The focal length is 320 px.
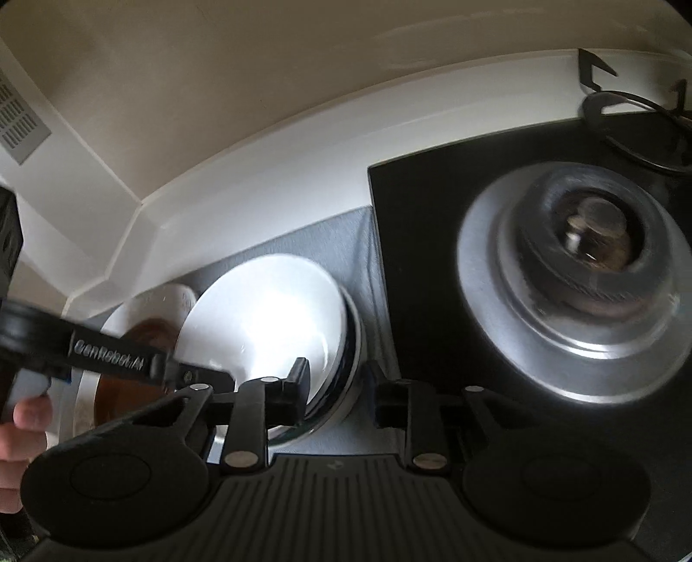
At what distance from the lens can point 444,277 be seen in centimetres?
21.8

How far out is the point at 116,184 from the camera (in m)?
0.39

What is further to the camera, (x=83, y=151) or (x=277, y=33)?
(x=83, y=151)

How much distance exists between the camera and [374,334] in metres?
0.21

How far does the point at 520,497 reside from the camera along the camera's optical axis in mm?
42

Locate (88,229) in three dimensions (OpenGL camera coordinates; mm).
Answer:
(-342, 85, -338)

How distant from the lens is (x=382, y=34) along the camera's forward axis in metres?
0.27

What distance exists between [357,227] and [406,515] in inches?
9.59

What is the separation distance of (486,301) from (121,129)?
0.47m

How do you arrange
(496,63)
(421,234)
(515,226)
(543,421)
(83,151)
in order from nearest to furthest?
(543,421) → (515,226) → (421,234) → (496,63) → (83,151)

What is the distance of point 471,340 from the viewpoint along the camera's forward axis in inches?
7.36

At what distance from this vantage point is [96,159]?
35.1 cm

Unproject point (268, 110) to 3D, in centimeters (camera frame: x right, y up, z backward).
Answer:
(-8.5, 22.0, -34.3)

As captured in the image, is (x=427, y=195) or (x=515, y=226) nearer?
(x=515, y=226)

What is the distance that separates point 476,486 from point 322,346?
13.2 cm

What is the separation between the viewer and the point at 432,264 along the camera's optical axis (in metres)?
0.23

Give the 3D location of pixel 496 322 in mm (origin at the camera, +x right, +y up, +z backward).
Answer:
(98, -20, -183)

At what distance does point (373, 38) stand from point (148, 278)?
0.42 m

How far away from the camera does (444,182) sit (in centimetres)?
26.7

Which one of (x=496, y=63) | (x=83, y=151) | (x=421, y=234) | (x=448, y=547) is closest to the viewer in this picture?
(x=448, y=547)

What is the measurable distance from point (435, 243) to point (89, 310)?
1.657 feet

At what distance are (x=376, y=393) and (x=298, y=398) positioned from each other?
0.084 ft

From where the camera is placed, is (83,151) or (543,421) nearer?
(543,421)
